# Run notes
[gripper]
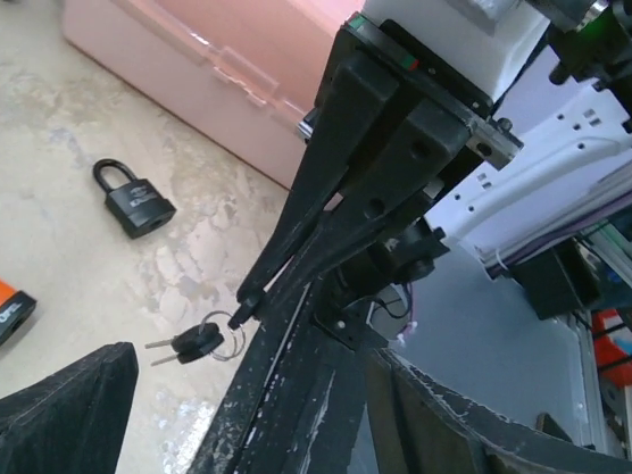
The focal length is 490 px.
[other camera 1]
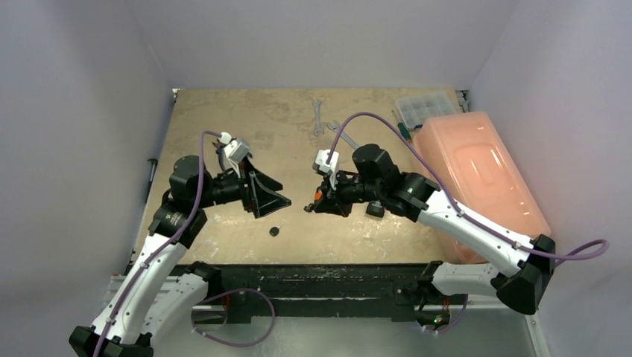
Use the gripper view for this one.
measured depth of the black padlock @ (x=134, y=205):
479 mm
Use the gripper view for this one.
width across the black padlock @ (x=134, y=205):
50 mm
